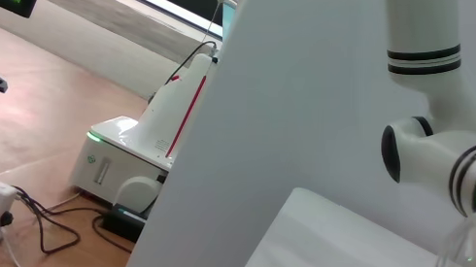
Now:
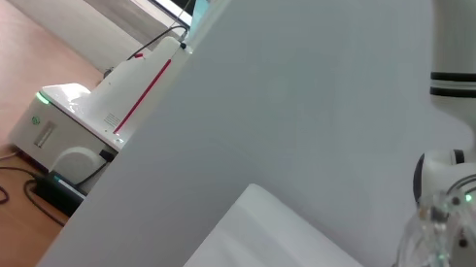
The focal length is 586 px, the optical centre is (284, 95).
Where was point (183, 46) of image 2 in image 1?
[214, 60]
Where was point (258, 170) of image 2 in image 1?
[301, 172]
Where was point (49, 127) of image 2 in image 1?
[105, 163]
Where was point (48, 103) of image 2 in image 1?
[99, 140]
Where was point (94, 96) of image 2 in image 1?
[141, 125]
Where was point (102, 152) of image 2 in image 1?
[159, 178]
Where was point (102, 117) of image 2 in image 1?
[152, 144]
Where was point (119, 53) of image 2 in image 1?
[160, 78]
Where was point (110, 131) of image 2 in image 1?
[162, 156]
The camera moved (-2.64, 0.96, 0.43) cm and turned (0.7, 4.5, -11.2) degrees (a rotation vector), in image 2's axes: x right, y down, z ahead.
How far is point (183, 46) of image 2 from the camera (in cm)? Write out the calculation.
Same point in image 1: (214, 60)
Lens distortion: small
With the camera's turn undone = (214, 60) rotated by (-0.7, -4.5, 11.2) degrees = (175, 49)
Disparity in x = 175 - 183 = -8 px, too small to triangulate
Depth by eye ~ 174.7 cm
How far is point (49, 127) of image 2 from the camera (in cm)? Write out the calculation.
Same point in image 1: (105, 163)
Lens distortion: small
With the camera's turn undone = (105, 163) rotated by (-0.7, -4.5, 11.2) degrees = (42, 131)
Disparity in x = 42 - 49 = -7 px, too small to triangulate
Depth by eye ~ 171.7 cm
